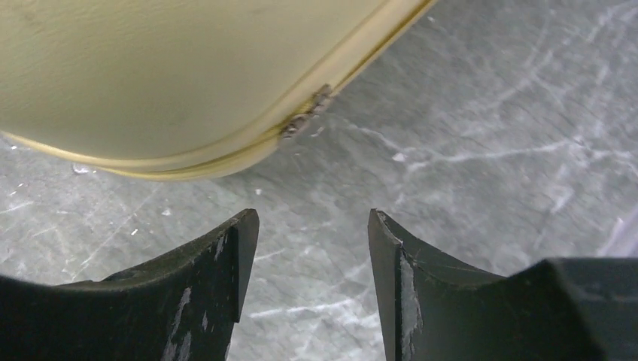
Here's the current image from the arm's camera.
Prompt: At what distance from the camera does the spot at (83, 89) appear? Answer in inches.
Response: 3.6 inches

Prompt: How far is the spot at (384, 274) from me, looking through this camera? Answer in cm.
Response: 10.9 centimeters

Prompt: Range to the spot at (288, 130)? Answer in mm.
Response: 157 millimeters

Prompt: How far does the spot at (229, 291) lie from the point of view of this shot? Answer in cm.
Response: 10.7 centimeters

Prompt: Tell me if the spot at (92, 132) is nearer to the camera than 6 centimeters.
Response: nope

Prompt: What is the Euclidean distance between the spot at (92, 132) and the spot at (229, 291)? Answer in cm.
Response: 6.8 centimeters

